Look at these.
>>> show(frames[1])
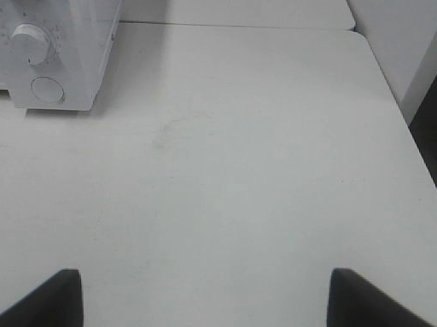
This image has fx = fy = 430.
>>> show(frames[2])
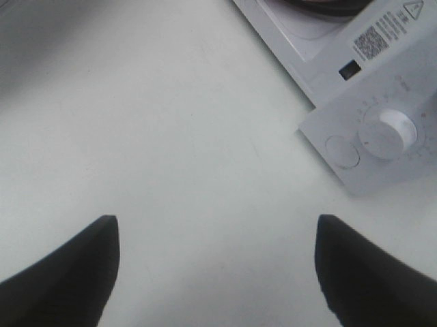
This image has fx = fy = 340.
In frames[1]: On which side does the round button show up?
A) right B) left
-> B
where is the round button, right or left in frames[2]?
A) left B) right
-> B
